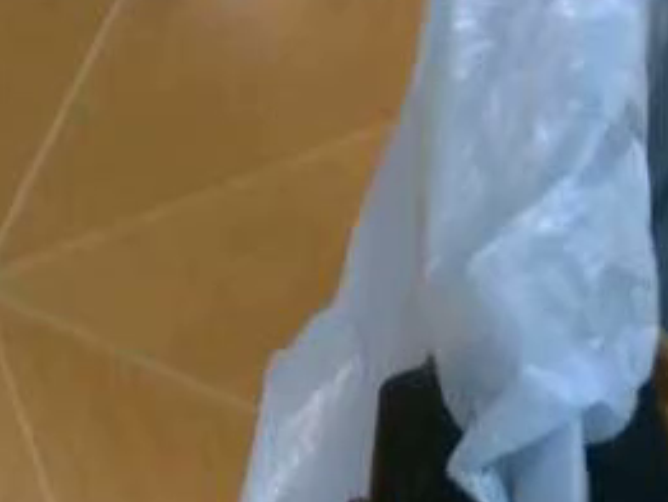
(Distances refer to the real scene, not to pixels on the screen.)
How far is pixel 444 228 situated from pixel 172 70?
341 mm

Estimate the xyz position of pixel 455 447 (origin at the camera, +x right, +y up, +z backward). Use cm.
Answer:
(1.7, -2.0, -11.1)

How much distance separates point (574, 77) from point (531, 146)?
0.011 metres

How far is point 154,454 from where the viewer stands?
346 mm

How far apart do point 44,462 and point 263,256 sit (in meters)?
0.119

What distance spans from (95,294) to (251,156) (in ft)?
0.309

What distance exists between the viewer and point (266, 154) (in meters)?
0.426

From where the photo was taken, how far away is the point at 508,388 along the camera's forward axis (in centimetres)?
10.6

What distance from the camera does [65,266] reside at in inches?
14.80

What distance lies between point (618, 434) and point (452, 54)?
0.049m

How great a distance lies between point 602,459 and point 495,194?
1.23 inches

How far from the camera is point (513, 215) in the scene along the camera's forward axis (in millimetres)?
113

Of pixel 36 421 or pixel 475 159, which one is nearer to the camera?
pixel 475 159

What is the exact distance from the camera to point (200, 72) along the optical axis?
441mm

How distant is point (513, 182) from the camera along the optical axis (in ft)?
0.378

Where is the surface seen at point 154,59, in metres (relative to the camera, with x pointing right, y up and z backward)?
(-0.089, 0.071, -0.437)

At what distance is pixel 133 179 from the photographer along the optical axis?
0.403 metres

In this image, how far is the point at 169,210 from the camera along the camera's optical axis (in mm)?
400

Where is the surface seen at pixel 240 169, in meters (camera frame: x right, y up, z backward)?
(-0.044, 0.029, -0.418)
